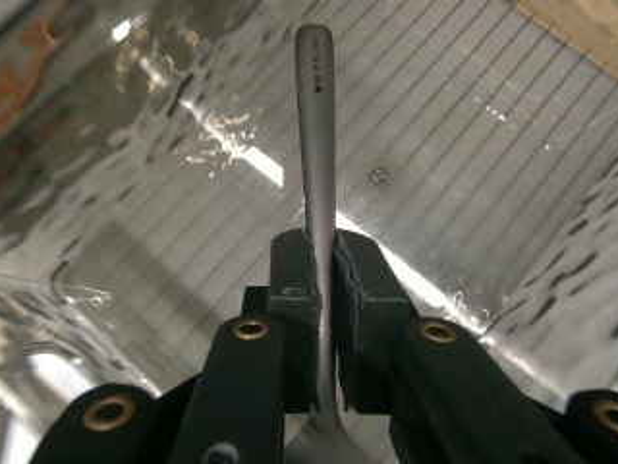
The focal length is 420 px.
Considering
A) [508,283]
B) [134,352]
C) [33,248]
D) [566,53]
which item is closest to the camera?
[33,248]

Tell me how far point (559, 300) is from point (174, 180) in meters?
0.153

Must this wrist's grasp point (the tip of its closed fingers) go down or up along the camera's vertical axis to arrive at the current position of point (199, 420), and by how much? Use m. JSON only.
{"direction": "down", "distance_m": 0.017}

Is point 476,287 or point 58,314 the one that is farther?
point 476,287

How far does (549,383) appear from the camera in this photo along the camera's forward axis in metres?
0.123

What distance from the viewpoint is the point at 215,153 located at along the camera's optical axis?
0.180 metres

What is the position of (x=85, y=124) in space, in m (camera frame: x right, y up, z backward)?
(-0.069, 0.033, -0.125)

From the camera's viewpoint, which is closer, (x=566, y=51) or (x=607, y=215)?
(x=607, y=215)

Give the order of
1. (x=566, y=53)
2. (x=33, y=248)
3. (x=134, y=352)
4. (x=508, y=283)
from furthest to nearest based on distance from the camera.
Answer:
(x=566, y=53)
(x=508, y=283)
(x=134, y=352)
(x=33, y=248)

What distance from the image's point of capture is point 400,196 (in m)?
0.186

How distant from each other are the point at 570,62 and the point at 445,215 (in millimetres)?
100

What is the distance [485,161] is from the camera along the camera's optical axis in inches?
7.63

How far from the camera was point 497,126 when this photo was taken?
198 millimetres

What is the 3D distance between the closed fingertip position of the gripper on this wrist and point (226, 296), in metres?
0.070

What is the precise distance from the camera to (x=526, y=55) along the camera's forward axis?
207 millimetres

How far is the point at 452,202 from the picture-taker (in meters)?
0.188

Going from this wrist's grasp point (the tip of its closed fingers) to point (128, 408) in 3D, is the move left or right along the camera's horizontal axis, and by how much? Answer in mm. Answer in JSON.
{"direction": "left", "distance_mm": 25}

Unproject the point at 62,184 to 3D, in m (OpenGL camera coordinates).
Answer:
(-0.082, 0.016, -0.134)

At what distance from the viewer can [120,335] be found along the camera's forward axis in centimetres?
16.4

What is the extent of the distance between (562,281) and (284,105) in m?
0.130

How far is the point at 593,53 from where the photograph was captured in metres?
0.209

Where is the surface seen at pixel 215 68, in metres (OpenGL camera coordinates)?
(-0.039, 0.067, -0.170)

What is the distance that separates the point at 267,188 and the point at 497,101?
115 mm

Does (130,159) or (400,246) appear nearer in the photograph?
(130,159)

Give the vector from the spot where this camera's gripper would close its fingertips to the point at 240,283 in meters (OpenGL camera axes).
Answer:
(-0.029, -0.015, -0.059)

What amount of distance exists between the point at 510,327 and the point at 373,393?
10.8 centimetres

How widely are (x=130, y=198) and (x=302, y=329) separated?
5.02 inches
